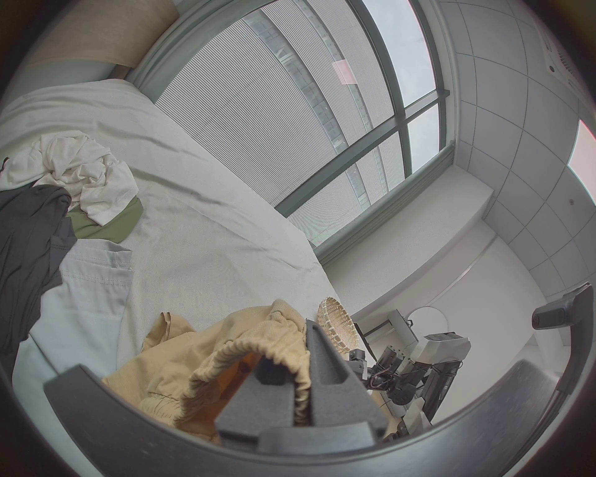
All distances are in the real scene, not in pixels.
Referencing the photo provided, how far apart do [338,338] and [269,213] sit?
881mm

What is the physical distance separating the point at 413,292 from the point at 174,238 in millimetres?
2817

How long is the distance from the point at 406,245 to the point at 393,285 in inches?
20.82

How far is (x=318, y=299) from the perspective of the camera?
0.849 meters

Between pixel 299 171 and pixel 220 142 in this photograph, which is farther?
pixel 299 171

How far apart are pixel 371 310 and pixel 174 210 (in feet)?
8.142

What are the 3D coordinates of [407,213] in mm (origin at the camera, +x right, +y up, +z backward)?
(1519, 345, -1953)

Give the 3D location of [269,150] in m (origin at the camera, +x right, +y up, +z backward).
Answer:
(-0.228, 0.708, -1.182)

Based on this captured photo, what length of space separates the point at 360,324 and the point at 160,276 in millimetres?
2680

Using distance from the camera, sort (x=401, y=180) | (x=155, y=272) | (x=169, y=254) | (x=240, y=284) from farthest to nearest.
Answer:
(x=401, y=180) > (x=240, y=284) > (x=169, y=254) > (x=155, y=272)

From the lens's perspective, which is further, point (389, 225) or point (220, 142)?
point (389, 225)

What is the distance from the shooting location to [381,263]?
6.205 feet

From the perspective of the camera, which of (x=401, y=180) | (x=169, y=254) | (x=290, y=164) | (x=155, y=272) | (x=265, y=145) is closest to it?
(x=155, y=272)

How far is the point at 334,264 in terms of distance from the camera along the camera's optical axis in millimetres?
2208

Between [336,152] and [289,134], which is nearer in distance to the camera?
[289,134]

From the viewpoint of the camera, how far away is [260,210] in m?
1.004

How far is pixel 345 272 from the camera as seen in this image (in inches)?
82.32

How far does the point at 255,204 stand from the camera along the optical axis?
991 millimetres

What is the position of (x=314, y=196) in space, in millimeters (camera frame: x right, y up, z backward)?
(162, 414, -1541)

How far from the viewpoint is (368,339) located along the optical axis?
2070 millimetres

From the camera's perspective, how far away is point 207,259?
1.274 ft

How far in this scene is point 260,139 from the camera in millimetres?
1097

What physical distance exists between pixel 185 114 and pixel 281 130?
706 millimetres
